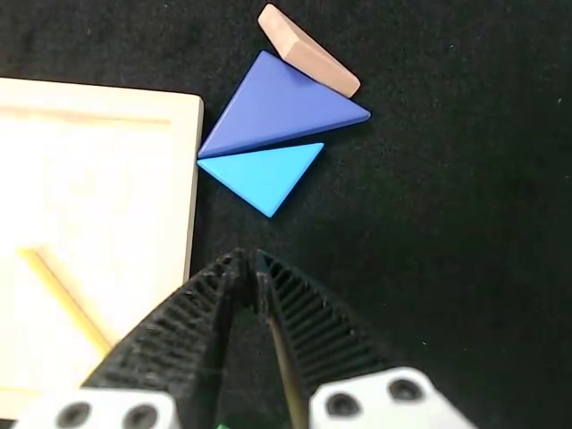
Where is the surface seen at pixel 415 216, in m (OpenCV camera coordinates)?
(0.053, 0.003, 0.162)

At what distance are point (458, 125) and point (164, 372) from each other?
0.14 m

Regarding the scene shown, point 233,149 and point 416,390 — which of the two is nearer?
point 416,390

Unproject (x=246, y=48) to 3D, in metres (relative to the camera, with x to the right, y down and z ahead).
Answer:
(-0.014, -0.066, 0.167)

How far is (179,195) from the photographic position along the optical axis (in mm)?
155

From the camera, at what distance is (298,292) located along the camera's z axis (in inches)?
4.49

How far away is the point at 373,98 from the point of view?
0.546 ft

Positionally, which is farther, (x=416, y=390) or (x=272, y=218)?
(x=272, y=218)

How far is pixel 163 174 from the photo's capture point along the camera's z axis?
0.16m

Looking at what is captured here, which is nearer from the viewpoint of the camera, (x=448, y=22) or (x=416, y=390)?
(x=416, y=390)

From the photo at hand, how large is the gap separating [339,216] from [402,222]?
2.5cm

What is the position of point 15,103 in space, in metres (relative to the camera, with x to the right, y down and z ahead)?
(-0.103, -0.041, 0.158)

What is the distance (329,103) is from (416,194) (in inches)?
1.97

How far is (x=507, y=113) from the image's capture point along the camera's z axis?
0.549ft

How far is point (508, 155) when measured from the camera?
0.17m

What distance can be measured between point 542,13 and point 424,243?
11.2cm

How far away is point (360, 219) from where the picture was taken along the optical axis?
161 mm

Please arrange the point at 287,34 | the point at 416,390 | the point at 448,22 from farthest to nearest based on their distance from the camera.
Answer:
the point at 448,22 > the point at 287,34 > the point at 416,390

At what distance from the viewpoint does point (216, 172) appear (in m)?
0.15

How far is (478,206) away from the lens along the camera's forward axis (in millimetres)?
163

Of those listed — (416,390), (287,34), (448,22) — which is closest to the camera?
(416,390)

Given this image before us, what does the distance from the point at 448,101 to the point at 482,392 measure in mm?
116
